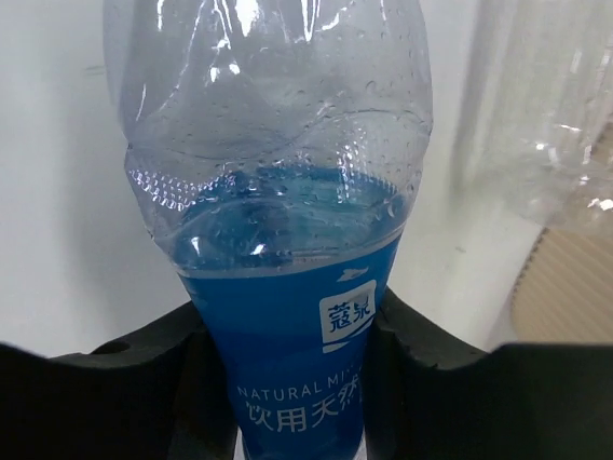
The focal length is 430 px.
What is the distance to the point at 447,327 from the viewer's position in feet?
0.72

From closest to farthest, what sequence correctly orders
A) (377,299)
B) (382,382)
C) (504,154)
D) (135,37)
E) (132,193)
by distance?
(382,382), (377,299), (135,37), (132,193), (504,154)

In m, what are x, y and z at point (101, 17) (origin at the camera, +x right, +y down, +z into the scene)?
(-0.057, -0.059, 0.116)

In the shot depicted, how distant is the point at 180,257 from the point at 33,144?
0.261 feet

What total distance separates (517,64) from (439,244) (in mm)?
79

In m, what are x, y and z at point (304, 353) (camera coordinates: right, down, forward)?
(0.000, 0.025, 0.088)

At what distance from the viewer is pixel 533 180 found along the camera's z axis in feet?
0.59

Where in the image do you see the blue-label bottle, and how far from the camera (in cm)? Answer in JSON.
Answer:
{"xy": [295, 318], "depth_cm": 8.4}

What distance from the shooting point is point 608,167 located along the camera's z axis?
168 mm

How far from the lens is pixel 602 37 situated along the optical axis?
0.15 meters

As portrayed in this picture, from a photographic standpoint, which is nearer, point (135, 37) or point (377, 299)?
point (377, 299)

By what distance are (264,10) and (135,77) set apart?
0.143ft

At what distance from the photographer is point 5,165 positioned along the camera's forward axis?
0.13m

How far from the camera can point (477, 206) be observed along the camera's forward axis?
181 mm

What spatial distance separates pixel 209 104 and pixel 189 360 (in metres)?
0.09

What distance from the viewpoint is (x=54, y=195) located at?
14.0 centimetres

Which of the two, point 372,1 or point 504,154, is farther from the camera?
point 504,154

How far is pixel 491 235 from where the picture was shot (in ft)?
0.63
